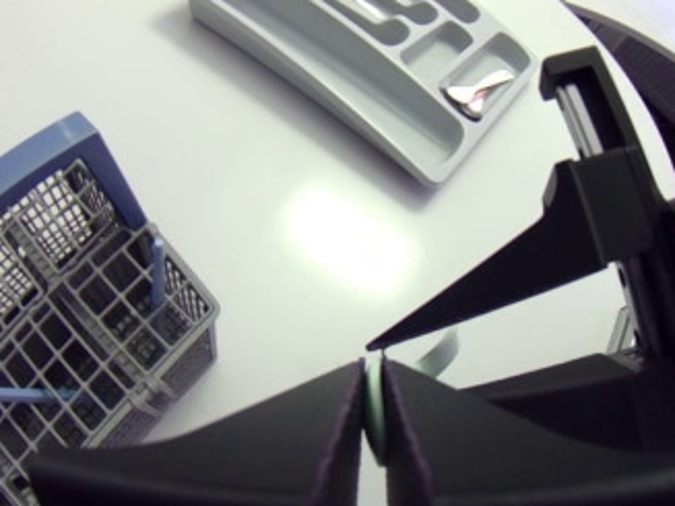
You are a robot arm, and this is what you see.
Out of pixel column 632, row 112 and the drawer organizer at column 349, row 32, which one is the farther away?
Pixel column 632, row 112
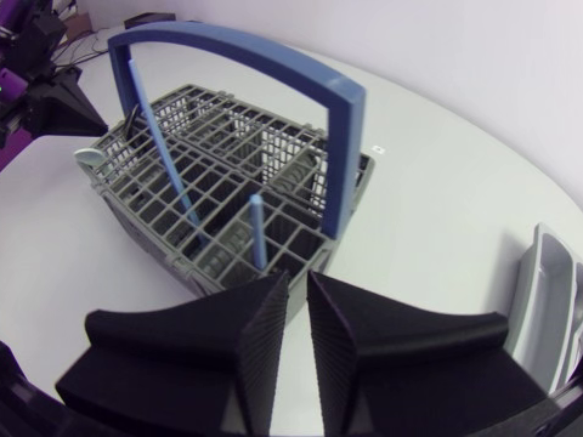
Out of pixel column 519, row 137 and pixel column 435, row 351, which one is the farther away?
Pixel column 519, row 137
